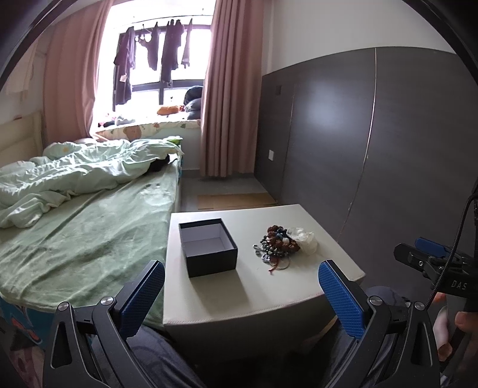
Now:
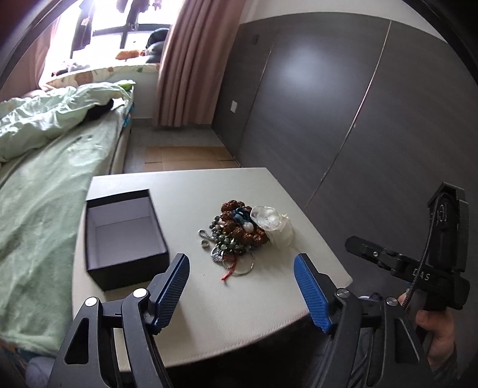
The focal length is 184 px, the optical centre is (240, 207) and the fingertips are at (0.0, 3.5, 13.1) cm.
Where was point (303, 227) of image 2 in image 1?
[326, 240]
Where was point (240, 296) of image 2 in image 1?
[281, 280]
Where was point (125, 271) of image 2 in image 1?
[206, 263]
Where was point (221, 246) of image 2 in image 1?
[268, 252]
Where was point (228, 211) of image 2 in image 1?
[271, 231]
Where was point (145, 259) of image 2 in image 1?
[223, 253]
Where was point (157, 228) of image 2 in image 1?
[228, 239]
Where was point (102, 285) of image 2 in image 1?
[189, 272]
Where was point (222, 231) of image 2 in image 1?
[269, 244]
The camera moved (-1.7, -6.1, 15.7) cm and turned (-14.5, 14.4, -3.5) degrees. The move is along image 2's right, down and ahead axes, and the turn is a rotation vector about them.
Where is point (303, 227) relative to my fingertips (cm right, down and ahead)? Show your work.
In image 1: (326, 240)
Lens distortion: too large to triangulate
Depth ≈ 35.7 cm
Right of the camera ≈ 13.0 cm
Down from the camera ≈ 4.1 cm
Offset = (right, down, depth) - fingertips = (13.0, 4.1, 35.7) - (0.0, 3.5, 13.1) = (13.0, 0.6, 22.6) cm
If I closed now, would that point be between the fingertips? no
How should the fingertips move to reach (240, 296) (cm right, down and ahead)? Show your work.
In image 1: (281, 280)
Lens distortion: small
With the camera's turn undone = (281, 280) rotated by (14.5, -14.4, 3.5) degrees = (230, 230)
Disparity in y = 230 - 296 = -66 px
Pixels from centre = 230 - 207 = 23 px
Depth = (focal length * move down - pixels from centre * move ahead) / disparity = (184 * (-6.1) - 23 * 15.7) / (-66) = (-1122.4 - 361.1) / (-66) = -1483.5 / (-66) = 22.5 cm
Right of the camera ≈ 0.0 cm
Down from the camera ≈ 11.9 cm
Offset = (right, down, depth) - fingertips = (0.0, 11.9, 22.5) - (0.0, 3.5, 13.1) = (0.0, 8.4, 9.4) cm
If I closed now, would that point be between the fingertips? no
